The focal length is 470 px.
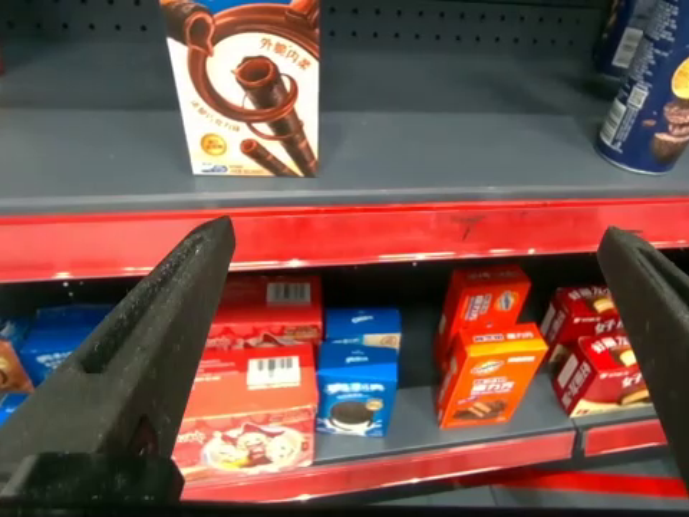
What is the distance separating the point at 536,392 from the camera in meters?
0.685

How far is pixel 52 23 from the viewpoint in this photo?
0.486 m

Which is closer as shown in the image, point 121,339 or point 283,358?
point 121,339

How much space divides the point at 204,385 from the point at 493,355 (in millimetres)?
328

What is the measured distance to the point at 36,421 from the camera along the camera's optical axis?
0.071 meters

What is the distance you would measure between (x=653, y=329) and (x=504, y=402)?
1.866 feet

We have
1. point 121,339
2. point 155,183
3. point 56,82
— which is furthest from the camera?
point 56,82

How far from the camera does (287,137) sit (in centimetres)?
30.9

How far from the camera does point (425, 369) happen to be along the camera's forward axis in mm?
706

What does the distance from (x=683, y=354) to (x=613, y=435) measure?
27.53 inches

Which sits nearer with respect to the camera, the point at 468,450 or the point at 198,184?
the point at 198,184

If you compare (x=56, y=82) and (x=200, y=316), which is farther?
(x=56, y=82)

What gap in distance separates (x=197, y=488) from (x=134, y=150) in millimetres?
419

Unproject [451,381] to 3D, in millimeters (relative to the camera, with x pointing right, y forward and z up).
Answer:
(138, 595, -158)

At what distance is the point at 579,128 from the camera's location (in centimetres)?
41.6

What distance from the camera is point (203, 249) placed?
0.111 m

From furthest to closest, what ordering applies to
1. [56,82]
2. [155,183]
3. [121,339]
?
[56,82], [155,183], [121,339]

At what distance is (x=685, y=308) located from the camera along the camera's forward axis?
0.299 ft

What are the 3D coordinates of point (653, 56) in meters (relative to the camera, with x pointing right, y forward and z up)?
(0.225, 0.325, 0.147)

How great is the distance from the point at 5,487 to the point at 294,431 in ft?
1.617

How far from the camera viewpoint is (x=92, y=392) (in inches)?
2.98

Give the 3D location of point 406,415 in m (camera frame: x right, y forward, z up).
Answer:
(0.089, 0.653, -0.222)

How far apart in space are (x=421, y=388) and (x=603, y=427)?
26.6 centimetres
